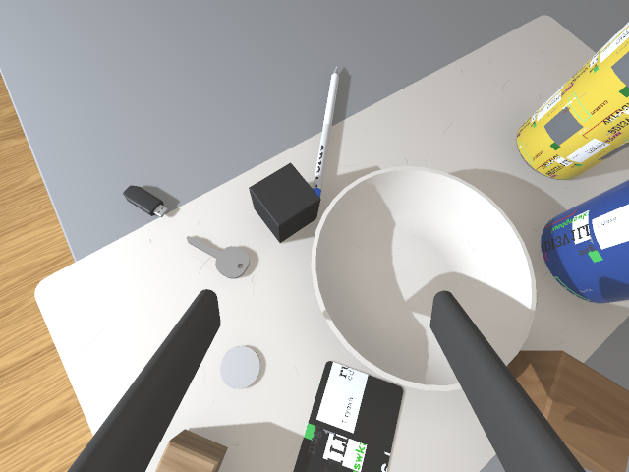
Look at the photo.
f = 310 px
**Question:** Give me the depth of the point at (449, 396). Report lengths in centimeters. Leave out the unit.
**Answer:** 20.5

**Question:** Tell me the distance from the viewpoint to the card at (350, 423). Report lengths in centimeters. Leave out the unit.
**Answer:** 19.5

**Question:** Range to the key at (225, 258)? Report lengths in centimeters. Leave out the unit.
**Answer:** 22.2

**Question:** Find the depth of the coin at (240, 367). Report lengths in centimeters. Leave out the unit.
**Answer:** 20.0

